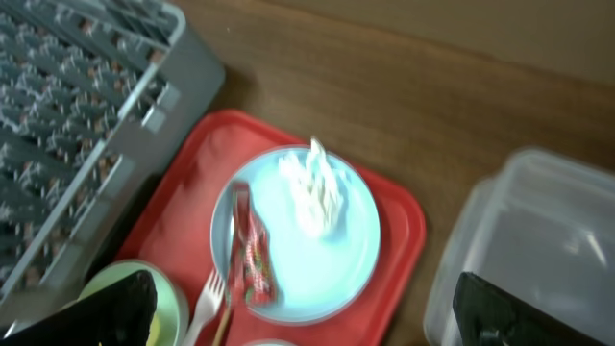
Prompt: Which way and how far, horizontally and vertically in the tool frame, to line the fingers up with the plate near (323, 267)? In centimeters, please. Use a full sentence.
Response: Aligning the claw with the plate near (323, 267) in the gripper's frame takes 1.9 centimeters right and 16.2 centimeters down.

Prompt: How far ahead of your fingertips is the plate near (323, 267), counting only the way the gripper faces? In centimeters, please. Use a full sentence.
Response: Only counting the approach direction, the plate near (323, 267) is forward of the fingertip plane by 19.1 centimeters.

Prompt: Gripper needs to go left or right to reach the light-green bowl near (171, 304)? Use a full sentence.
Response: Compared with the jaws, the light-green bowl near (171, 304) is off to the left.

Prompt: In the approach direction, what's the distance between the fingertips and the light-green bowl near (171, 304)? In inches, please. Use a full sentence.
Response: Moving straight along its axis, the tool tip reaches the level of the light-green bowl near (171, 304) after 6.1 inches.

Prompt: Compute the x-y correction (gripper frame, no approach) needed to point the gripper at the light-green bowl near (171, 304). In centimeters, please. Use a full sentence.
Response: In the tool frame, pointing the fingers straight at the light-green bowl near (171, 304) calls for a shift of 13.4 centimeters left and 17.7 centimeters down.

